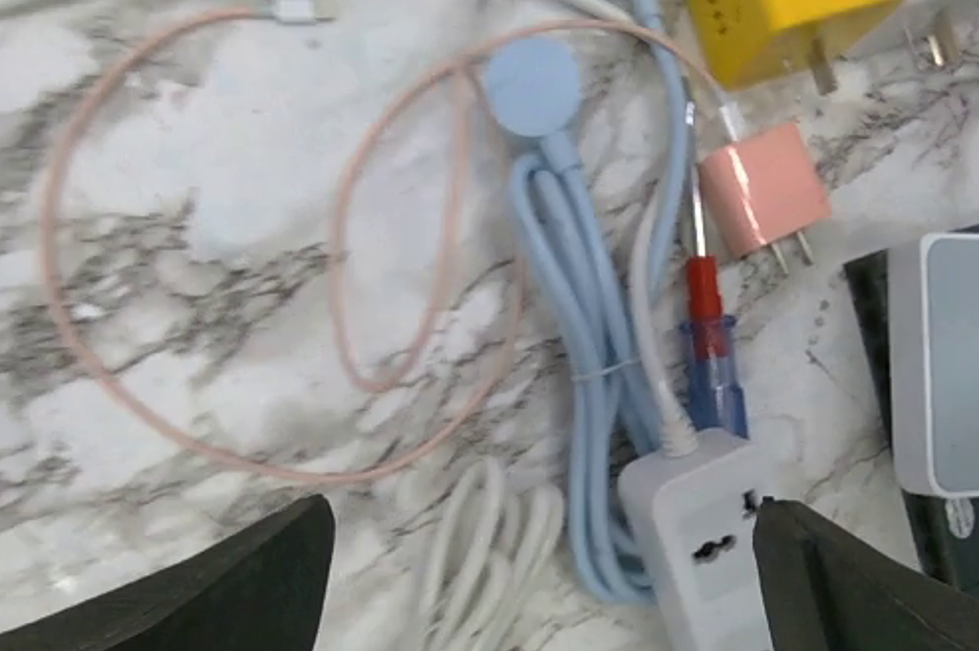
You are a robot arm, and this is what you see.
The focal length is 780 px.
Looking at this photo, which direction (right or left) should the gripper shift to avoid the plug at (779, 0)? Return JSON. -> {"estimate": "left"}
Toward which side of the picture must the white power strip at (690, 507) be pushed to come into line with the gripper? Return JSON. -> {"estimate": "left"}
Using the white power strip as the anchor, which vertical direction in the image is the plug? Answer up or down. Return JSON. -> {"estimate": "up"}
